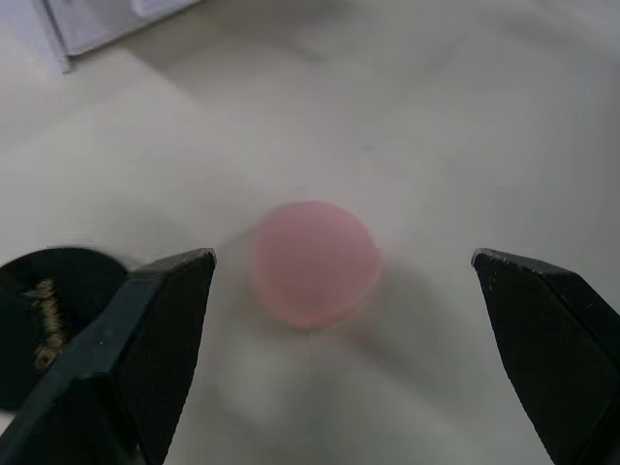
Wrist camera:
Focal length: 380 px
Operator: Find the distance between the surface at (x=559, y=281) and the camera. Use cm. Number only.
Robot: 7.3
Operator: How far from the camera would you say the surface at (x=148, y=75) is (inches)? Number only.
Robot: 9.2
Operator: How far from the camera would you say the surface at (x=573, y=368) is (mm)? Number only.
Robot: 64
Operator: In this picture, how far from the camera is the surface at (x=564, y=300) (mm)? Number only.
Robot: 68
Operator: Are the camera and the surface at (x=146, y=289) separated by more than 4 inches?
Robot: no
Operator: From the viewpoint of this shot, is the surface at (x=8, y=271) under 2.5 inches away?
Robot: no
